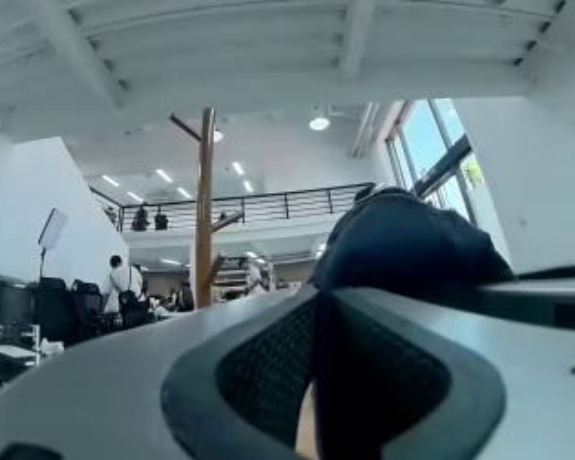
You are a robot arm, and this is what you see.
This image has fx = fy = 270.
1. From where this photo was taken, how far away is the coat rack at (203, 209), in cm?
It's 59.2 centimetres away.
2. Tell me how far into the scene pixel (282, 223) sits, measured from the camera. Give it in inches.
I'd estimate 270.8 inches.
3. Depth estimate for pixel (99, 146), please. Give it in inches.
236.8 inches.
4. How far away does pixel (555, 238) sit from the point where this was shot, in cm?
Estimated at 224.7 centimetres.
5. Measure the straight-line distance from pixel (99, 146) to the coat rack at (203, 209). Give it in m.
About 7.251 metres apart.
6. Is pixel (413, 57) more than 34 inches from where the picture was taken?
Yep.
